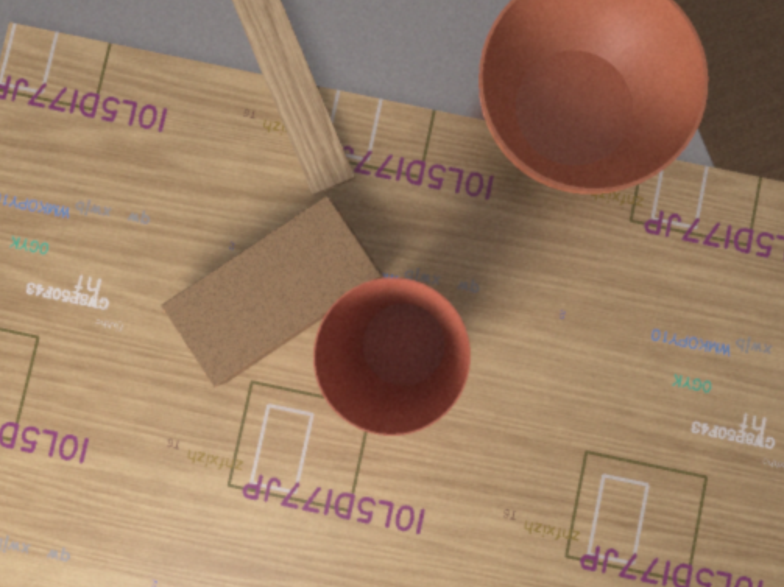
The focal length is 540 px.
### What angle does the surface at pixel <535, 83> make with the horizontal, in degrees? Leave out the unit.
0

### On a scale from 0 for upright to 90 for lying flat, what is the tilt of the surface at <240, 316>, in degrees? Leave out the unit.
90

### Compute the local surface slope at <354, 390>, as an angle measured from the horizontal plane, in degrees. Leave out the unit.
82

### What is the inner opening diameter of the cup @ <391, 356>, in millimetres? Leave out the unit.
90

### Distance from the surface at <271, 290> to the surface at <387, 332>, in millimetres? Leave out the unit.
90

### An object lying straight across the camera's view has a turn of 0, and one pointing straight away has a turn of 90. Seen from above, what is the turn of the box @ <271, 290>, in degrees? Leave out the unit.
34

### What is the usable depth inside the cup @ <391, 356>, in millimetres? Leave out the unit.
100

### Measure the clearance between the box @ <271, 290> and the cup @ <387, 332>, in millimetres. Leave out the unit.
15

